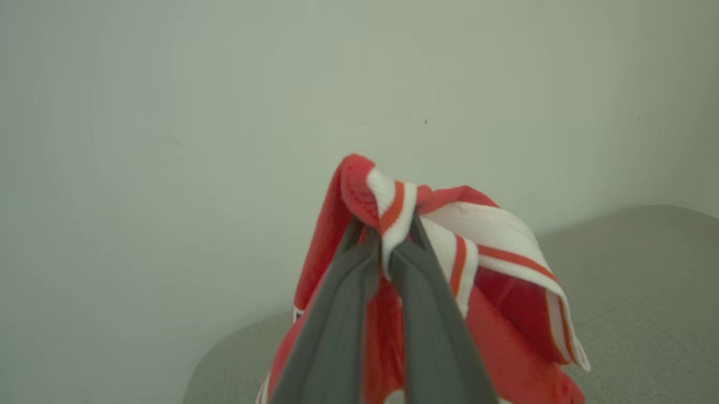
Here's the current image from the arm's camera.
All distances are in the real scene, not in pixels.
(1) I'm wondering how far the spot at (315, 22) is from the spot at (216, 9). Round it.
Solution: 10 centimeters.
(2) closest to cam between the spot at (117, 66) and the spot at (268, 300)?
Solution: The spot at (117, 66).
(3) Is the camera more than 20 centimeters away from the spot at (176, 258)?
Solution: Yes.
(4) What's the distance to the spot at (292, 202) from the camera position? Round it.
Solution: 45 centimeters.
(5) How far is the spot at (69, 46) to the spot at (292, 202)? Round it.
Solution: 28 centimeters.
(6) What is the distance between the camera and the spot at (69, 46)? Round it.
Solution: 30 centimeters.
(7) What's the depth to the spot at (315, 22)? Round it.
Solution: 34 centimeters.
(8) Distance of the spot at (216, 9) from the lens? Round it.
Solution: 31 centimeters.
